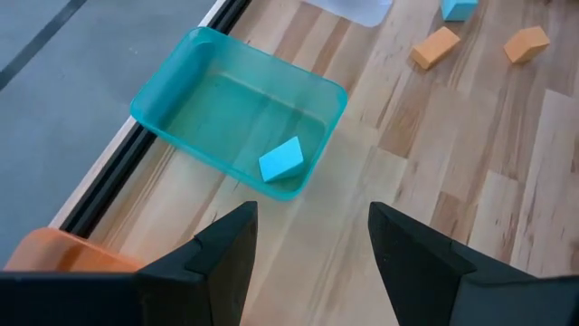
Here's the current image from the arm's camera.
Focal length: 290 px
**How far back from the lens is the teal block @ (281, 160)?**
Approximately 30.4 centimeters.

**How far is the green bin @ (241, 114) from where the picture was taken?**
34.7 centimeters or so.

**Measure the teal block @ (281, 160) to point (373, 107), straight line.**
Estimated: 13.8 centimeters.

